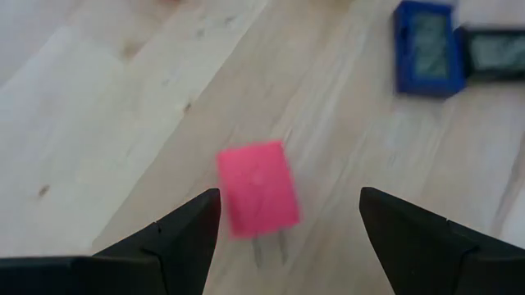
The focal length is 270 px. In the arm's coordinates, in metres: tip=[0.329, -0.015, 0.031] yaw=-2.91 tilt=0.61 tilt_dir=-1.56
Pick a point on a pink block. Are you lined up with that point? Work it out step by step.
Pink block: at (258, 188)
Spot straight below the gripper: (285, 198)
Offset right in the picture ≈ -0.011 m
Offset up in the picture ≈ 0.004 m
Picture right, in the arm's axes = (cos(yaw), sin(yaw)) = (cos(-2.91), sin(-2.91)) = (-0.973, -0.230)
Picture up, in the arm's axes = (-sin(yaw), cos(yaw)) = (0.230, -0.973)
Move = offset right × picture right + offset up × picture up = -0.011 × (-0.973, -0.230) + 0.004 × (0.230, -0.973) = (0.012, -0.001) m
New position = tip + move = (0.329, -0.015) + (0.012, -0.001) = (0.341, -0.016) m
Length of the move = √(0.012² + (-0.001)²) = 0.012 m
Lined up (within 0.02 m)? 0.012 < 0.02, so yes
